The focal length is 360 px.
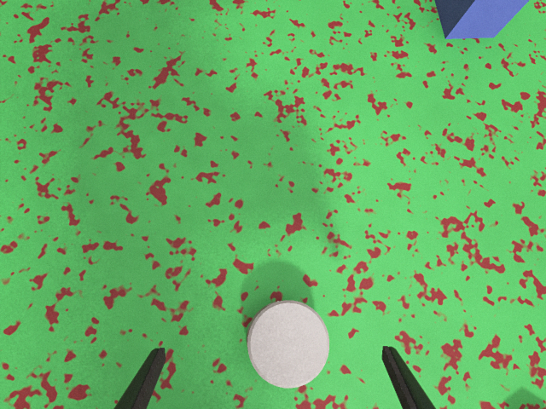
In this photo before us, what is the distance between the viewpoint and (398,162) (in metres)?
0.195

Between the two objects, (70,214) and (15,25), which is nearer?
(70,214)

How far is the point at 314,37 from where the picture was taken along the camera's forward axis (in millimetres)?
212

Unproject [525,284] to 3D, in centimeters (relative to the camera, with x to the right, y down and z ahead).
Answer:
(12.7, 4.0, 18.3)

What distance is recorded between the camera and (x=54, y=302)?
0.162m

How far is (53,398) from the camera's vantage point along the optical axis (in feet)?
0.498

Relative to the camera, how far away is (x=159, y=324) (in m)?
0.163

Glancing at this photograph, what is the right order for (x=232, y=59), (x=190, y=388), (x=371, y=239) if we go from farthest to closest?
(x=232, y=59), (x=371, y=239), (x=190, y=388)

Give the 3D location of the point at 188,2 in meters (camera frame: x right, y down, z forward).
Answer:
(-0.049, -0.117, 0.211)

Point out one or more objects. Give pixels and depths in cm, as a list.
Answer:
- cylinder (287, 343): 14.6 cm

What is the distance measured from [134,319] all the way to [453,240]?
0.522 ft

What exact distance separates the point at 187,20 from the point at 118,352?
0.178 metres

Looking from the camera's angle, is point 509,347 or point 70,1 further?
point 70,1

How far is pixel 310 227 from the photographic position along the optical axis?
18.1 cm

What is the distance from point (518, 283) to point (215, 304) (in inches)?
5.93

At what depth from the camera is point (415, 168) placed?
19.5 cm

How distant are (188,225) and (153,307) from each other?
4.0 centimetres

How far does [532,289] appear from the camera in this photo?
18.3 cm
